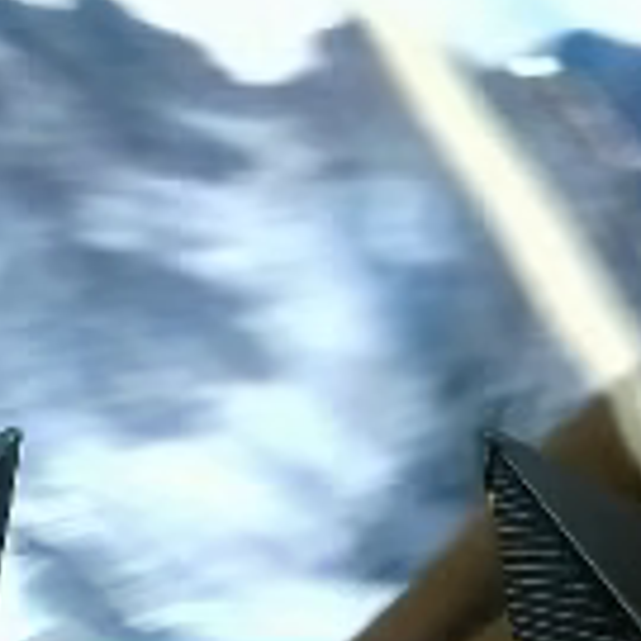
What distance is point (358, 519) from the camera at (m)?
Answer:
0.454
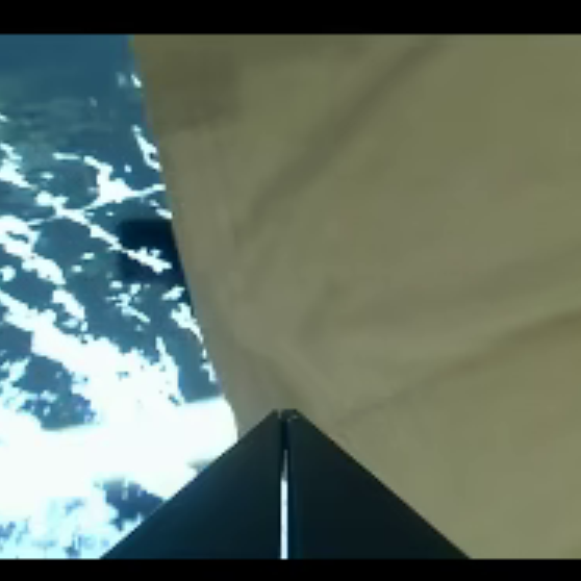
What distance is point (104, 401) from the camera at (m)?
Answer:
0.300
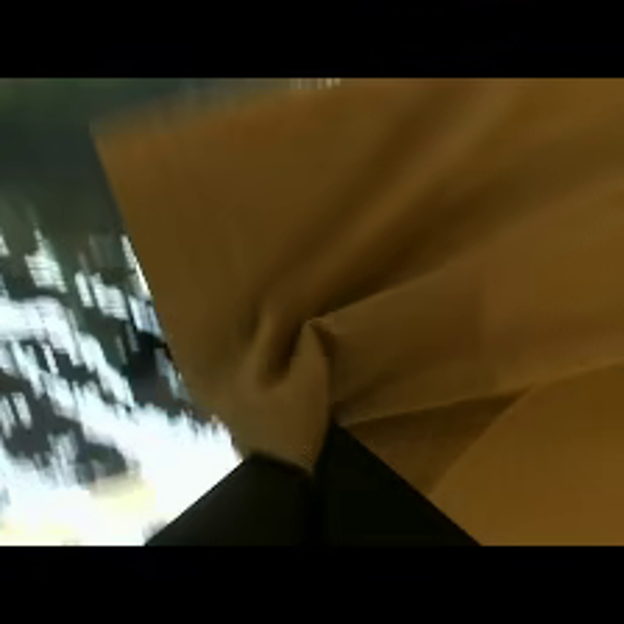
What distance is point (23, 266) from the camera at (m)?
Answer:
0.224
